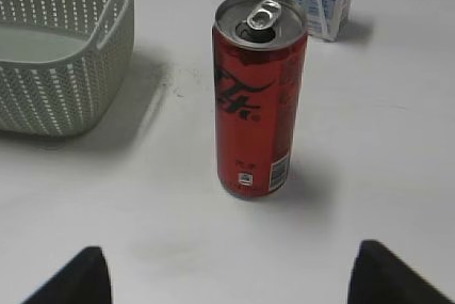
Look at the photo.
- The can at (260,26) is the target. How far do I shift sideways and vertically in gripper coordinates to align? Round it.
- 0.02 meters to the right, 0.03 meters up
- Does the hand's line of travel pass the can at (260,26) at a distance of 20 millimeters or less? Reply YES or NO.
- NO
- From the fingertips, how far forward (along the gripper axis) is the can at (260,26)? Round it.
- 0.20 meters
